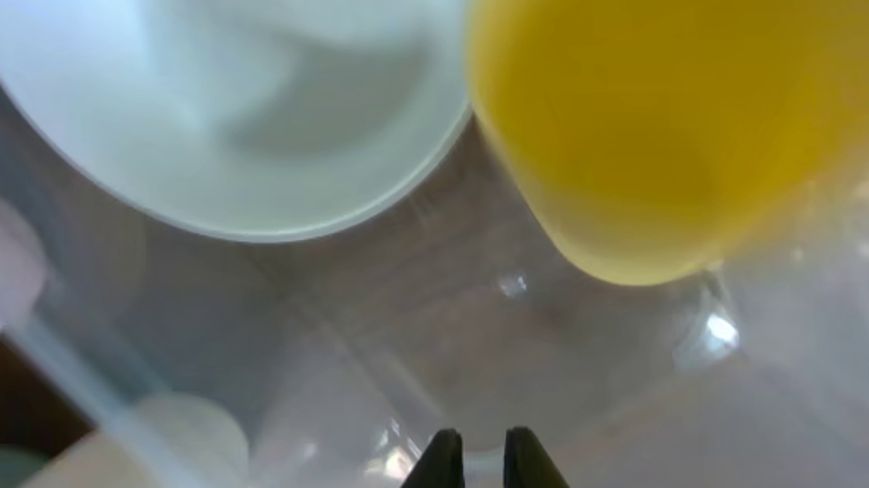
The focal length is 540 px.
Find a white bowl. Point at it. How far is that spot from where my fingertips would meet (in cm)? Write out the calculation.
Where the fingertips would meet: pixel (484, 456), depth ≈ 9.5 cm
White bowl: pixel (255, 128), depth ≈ 17.1 cm
Ahead = object depth − fingertip depth = 17.1 − 9.5 = 7.6 cm
Right of the fingertips ≈ -7.5 cm
Down from the fingertips ≈ -7.8 cm
Straight-line distance = √(ahead² + right² + down²) = √(7.6² + (-7.5)² + (-7.8)²) = 13.2 cm
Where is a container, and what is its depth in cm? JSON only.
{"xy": [735, 396], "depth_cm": 26.0}
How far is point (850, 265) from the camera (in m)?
0.24
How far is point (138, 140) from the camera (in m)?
0.14
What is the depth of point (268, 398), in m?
0.24
